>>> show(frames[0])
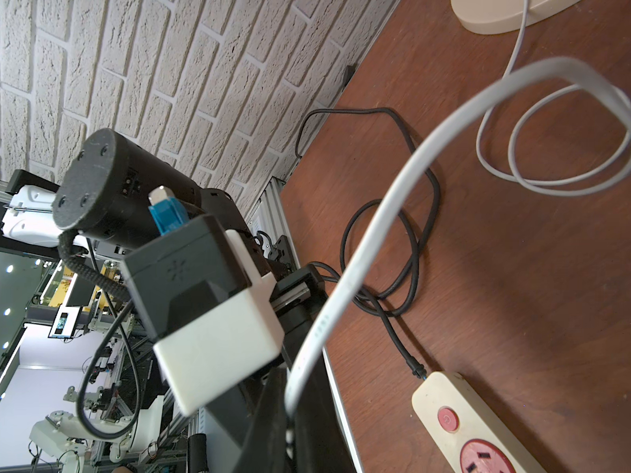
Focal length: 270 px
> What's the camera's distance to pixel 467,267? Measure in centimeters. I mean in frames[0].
28.0
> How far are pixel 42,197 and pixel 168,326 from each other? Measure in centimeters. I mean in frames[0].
39.4
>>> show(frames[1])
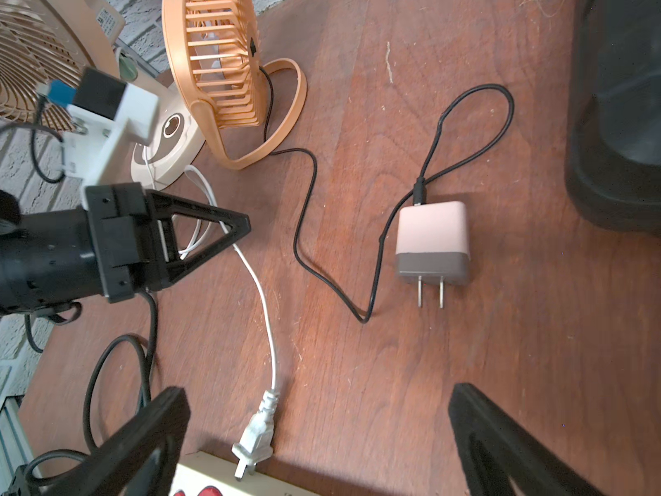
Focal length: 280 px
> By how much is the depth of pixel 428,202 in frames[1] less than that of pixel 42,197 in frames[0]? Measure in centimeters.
11.2
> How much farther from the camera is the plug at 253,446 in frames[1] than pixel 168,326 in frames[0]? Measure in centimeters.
12.0
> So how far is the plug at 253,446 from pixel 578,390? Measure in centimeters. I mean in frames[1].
19.9
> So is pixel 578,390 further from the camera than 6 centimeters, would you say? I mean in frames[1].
Yes.
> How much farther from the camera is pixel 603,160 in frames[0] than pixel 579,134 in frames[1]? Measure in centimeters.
10.1
